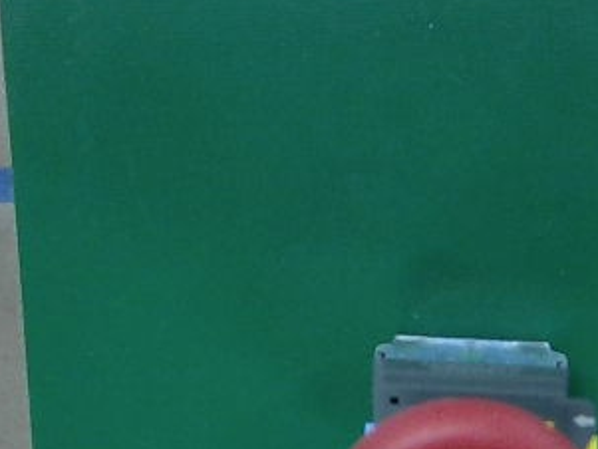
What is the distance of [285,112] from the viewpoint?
19.0 cm

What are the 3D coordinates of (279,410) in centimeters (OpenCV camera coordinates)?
(-0.4, 3.9, 19.4)

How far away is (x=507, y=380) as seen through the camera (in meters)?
0.176

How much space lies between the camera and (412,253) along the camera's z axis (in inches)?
7.40

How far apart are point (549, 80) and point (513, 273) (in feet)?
0.129

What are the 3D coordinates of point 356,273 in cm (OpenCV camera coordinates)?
(1.2, 1.0, 19.0)

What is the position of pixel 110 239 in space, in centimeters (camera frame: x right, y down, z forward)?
(-3.9, 0.3, 19.6)

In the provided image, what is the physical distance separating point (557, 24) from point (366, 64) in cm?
3.9

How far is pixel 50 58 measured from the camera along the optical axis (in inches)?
7.68

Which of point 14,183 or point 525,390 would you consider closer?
point 525,390

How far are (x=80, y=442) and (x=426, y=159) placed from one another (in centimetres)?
9.4

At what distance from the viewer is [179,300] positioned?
19.5cm

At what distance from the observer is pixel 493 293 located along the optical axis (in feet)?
0.610

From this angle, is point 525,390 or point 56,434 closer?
point 525,390

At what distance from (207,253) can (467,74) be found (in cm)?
6.5

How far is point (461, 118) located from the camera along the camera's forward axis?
185mm

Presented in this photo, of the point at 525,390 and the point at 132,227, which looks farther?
the point at 132,227

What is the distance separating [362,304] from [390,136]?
0.115 feet

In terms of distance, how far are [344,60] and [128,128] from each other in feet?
0.154

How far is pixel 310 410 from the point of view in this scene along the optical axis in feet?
0.633

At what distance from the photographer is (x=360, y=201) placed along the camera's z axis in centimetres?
18.9
